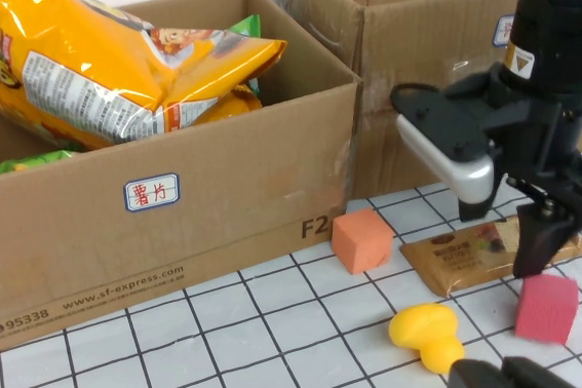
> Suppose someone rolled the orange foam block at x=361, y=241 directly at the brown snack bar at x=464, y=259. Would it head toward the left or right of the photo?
right
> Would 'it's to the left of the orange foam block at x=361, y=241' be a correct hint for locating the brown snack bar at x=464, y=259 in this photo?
no
